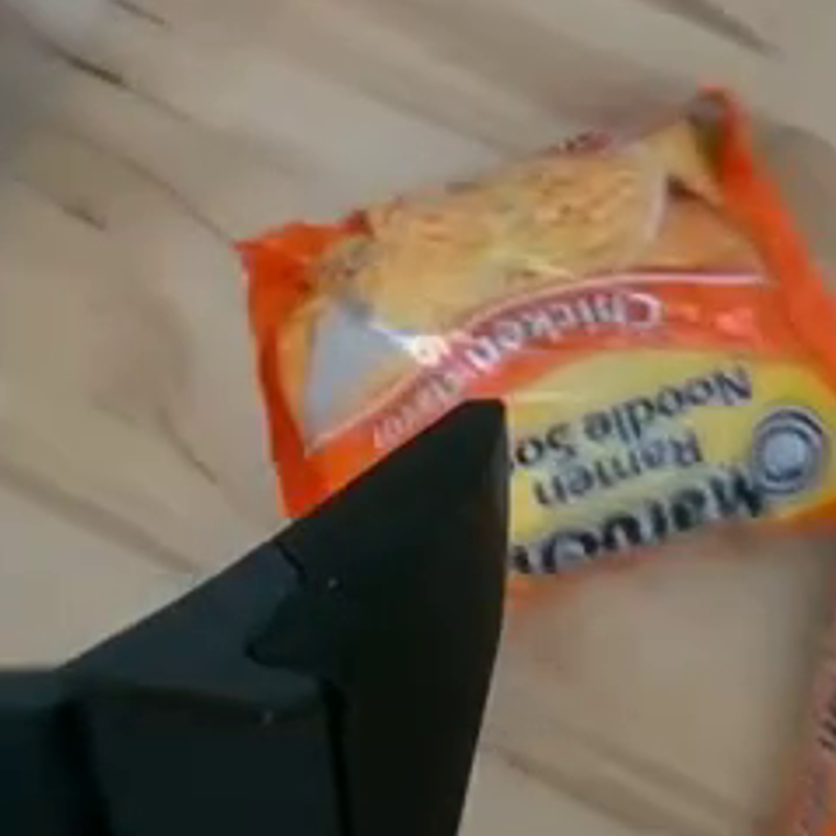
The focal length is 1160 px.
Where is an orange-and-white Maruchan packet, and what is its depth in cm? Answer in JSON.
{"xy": [589, 285], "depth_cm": 25.9}
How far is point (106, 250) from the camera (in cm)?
29.1
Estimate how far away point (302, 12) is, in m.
0.316
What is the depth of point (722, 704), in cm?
26.8
